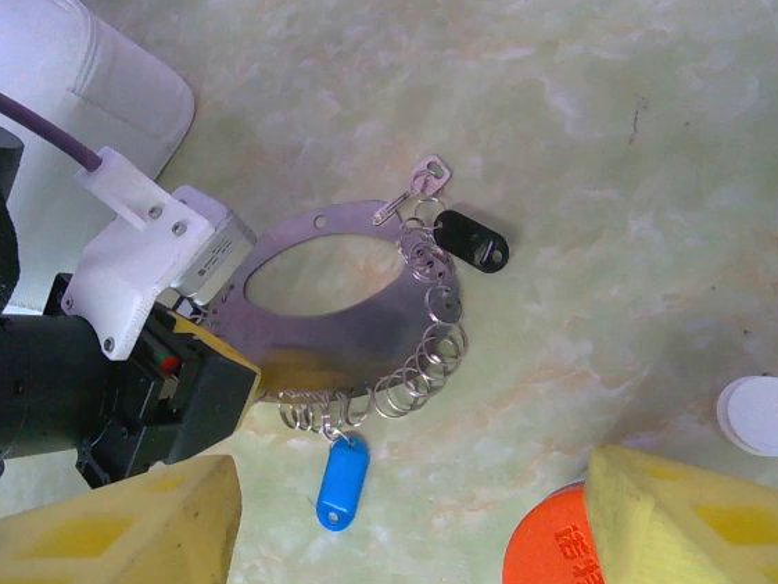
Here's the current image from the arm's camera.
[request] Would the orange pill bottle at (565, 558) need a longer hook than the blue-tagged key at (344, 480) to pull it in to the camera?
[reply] no
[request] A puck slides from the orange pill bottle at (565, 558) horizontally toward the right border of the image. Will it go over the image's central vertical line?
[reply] no
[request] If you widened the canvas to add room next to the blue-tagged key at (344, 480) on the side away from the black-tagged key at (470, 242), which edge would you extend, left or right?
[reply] left
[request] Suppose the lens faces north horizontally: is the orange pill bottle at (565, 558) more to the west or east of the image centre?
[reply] east
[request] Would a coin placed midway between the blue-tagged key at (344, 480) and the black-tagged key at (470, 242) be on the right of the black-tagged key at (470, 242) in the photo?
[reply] no
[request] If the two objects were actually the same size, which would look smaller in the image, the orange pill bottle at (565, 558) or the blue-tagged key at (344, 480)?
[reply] the blue-tagged key
